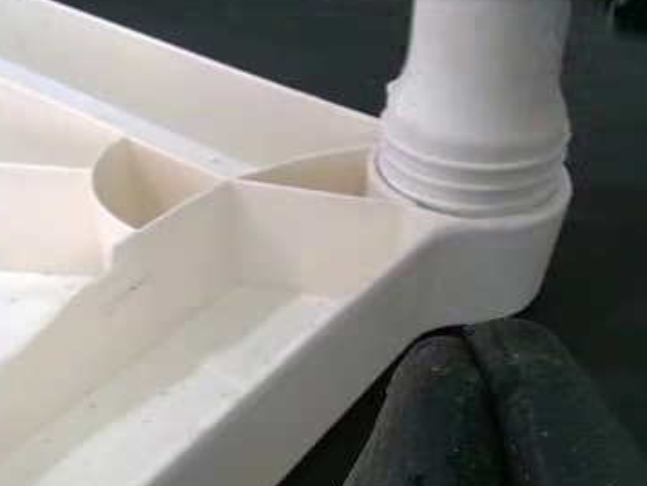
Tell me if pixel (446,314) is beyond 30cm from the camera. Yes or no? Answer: no
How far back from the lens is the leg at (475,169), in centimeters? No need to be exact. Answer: 18cm
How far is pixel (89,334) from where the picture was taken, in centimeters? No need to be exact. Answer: 18cm
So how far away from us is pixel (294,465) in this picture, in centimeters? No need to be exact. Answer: 18cm
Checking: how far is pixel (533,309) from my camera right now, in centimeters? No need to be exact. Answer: 22cm
